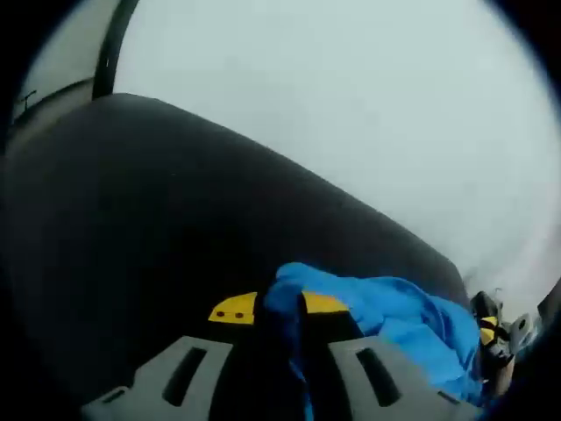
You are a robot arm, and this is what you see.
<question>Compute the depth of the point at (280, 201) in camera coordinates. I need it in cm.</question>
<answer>23.0 centimeters</answer>
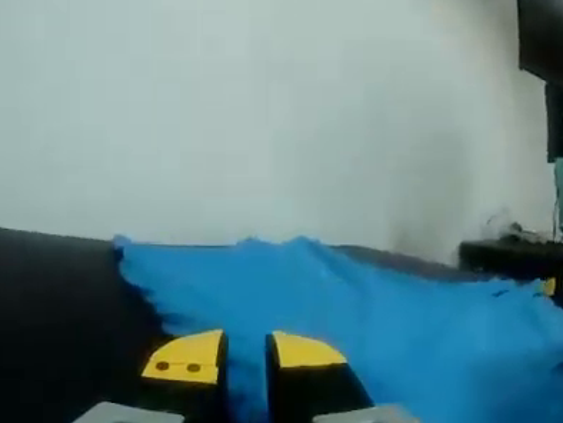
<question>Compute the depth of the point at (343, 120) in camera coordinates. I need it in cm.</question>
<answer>79.4 centimeters</answer>
